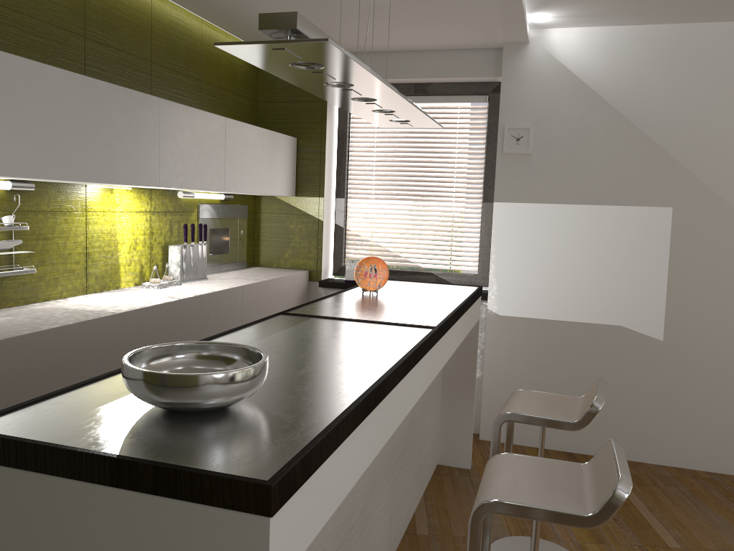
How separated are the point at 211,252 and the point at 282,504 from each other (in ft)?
11.1

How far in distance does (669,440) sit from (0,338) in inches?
150

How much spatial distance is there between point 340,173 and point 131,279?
1889 millimetres

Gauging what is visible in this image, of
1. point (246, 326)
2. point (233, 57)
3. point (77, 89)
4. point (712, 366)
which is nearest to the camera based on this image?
point (246, 326)

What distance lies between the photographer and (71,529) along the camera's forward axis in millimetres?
1128

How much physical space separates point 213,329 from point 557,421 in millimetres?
1863

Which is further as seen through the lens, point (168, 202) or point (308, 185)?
point (308, 185)

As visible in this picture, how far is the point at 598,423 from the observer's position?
4.19 m

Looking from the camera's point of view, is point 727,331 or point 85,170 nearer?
point 85,170

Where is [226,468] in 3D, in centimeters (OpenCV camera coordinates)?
(-24, 32, 107)

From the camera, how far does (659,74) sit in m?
3.89

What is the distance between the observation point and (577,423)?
258 cm

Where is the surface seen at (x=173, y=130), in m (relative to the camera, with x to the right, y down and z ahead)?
(-0.98, -0.73, 3.21)

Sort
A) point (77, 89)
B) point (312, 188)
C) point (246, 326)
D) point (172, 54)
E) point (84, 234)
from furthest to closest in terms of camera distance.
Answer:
point (312, 188) → point (172, 54) → point (84, 234) → point (77, 89) → point (246, 326)

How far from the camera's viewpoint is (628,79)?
3948mm

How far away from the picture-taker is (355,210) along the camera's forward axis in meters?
4.86

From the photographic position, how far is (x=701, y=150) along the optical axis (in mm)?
3869

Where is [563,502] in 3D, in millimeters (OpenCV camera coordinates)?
(576, 664, 1860)

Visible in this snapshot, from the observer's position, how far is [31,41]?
2.74 m

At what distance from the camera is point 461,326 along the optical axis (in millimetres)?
3043

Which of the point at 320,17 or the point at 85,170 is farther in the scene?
the point at 320,17

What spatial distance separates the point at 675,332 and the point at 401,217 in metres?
2.01

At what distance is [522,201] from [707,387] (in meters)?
1.64
